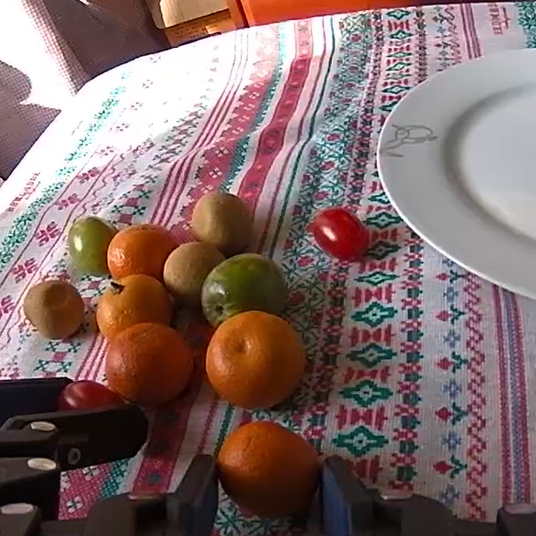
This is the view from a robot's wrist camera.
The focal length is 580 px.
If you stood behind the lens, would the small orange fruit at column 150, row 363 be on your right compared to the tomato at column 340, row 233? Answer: no
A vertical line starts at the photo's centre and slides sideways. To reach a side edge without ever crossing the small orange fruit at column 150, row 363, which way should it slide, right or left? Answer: right
